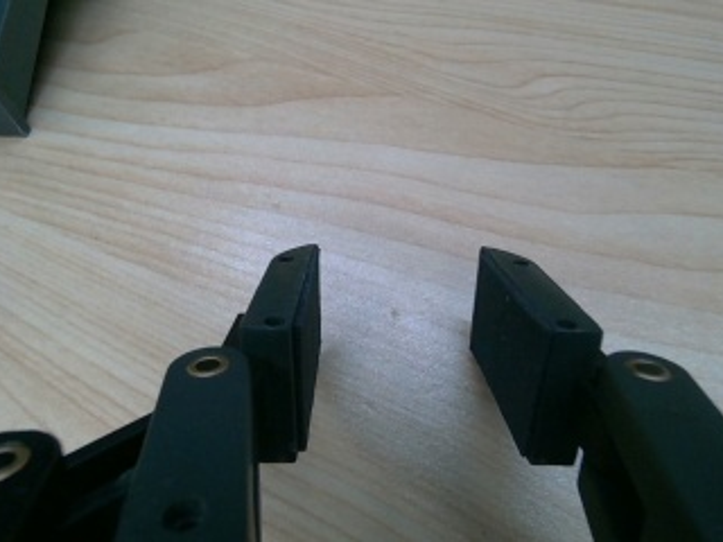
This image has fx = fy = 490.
Prompt: Distance, the spot at pixel (405, 256) to the spot at pixel (16, 177), in mm? A rough figure will do. Leave out the unit.
Response: 123

Prompt: In this picture, how far from the camera is the spot at pixel (624, 346), in mm? A rough figure will do. Leave out the unit.
Response: 111

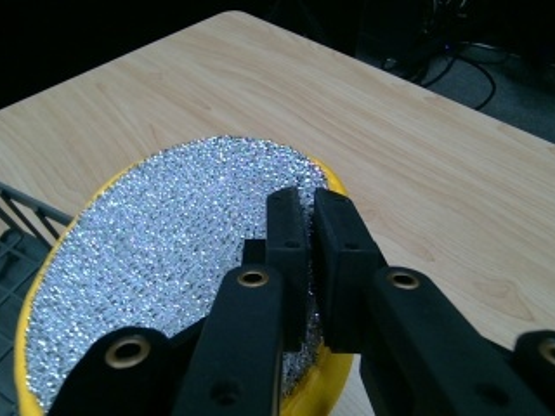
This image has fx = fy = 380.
Prompt: Distance, the spot at pixel (19, 201) to the spot at pixel (429, 42), in mm? A rough figure will do. Leave out the unit.
Response: 1662

Prompt: In this picture, how far from the camera is the spot at pixel (210, 285), in mm? A rough figure will do. Leave out the unit.
Response: 110

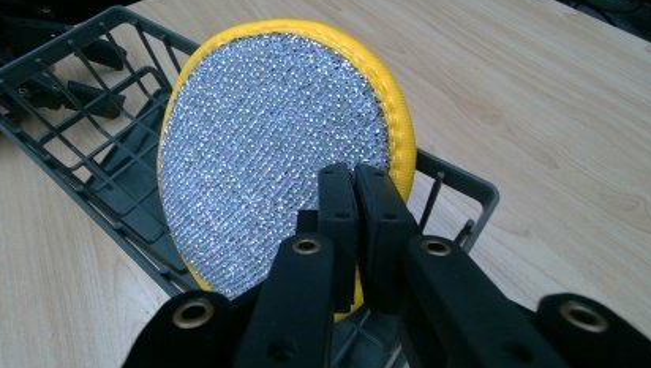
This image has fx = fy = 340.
Prompt: Distance, the spot at pixel (547, 93) to the spot at pixel (166, 45), in mm? A rough figure will do. Leave out the unit.
Response: 284

Prompt: In this picture, how far from the camera is the spot at pixel (331, 122), in mm? A rough figure will do. Leave out the unit.
Response: 114

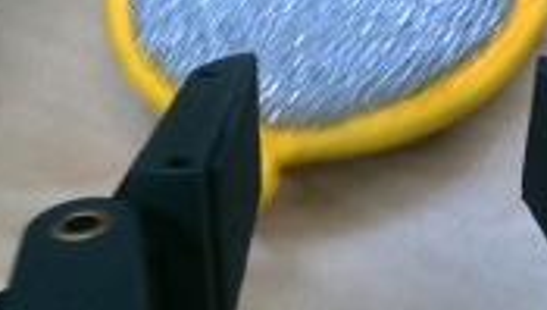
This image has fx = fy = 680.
Prompt: Distance, the spot at pixel (464, 264) to the spot at pixel (411, 104), in mm? A rough figure will do. Leave out the unit.
Response: 39

Prompt: In this picture, how far from the camera is the spot at pixel (276, 120), in mm? A rough figure will do. Leave out the unit.
Response: 153

